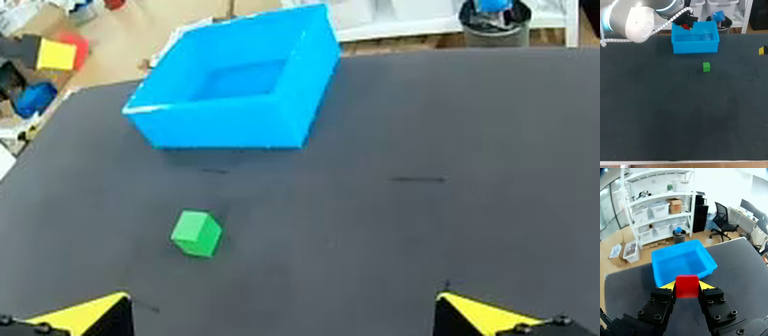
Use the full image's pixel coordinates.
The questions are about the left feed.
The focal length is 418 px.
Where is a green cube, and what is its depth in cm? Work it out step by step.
Pixel: (197, 228)
Edges: (176, 222), (219, 245)
Apparent span = √((219 - 176)² + (245 - 222)²) = 49 px
Physical span ≈ 4.5 cm
Depth = focal length × physical span / apparent span = 418 × 4.5 / 49 = 38.4 cm
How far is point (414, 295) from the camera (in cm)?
27.3
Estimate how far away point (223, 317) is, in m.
0.32
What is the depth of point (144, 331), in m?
0.33
